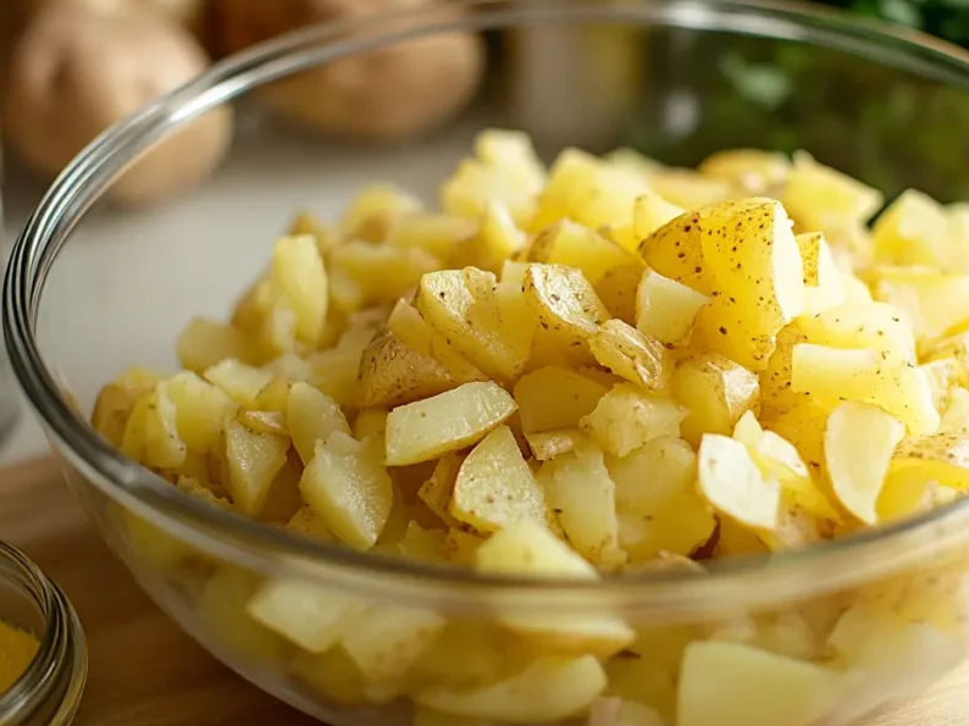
The real-world length of the potato chunk at pixel (446,422) comes to approximately 2.7 centimeters.
Measured along its longest side, the diced potato at pixel (526,693) is about 3.4 centimeters.
The distance from the camera to the diced potato at pixel (526,693) is 39.7 centimeters.
In this image, the depth of the potato chunk at pixel (446,422) is roughly 43.6 centimeters.
